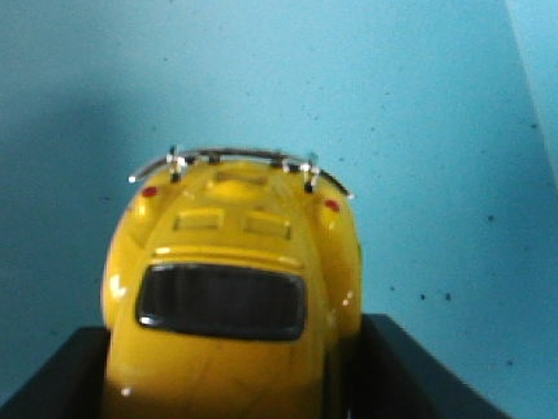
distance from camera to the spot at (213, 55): 7.8 inches
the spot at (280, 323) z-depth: 3.5 inches
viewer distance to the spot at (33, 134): 7.7 inches
